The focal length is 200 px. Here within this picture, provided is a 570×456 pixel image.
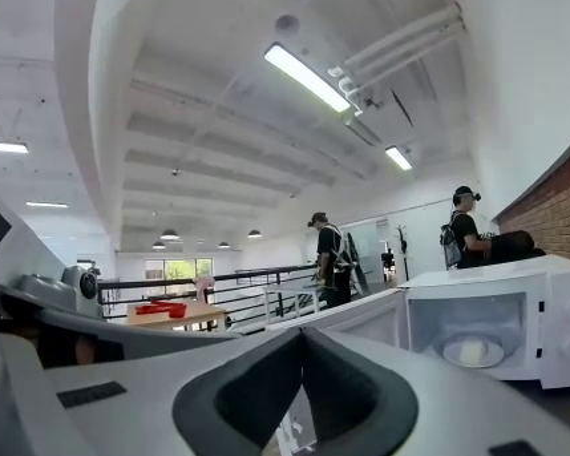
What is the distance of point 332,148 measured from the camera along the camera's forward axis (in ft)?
13.07

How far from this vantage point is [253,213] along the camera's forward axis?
6.22 m

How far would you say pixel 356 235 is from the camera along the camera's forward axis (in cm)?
528.1

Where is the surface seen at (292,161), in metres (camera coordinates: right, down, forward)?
(0.182, -1.620, 4.720)

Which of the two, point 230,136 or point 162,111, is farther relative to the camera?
point 230,136

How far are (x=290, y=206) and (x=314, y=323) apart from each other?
604.9 centimetres

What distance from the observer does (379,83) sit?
2069 mm

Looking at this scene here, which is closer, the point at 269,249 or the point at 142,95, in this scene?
the point at 142,95

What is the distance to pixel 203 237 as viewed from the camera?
5.84 meters

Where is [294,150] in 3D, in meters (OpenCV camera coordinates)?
(0.189, -1.687, 4.198)

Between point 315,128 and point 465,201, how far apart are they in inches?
107.30

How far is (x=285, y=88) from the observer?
2.42 meters

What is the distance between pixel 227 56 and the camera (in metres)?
1.84

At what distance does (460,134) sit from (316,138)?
9.423 ft

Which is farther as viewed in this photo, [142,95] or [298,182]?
[298,182]

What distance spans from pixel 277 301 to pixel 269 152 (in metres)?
3.15

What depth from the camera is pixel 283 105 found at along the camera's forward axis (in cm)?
277.8

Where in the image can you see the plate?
[493, 354]
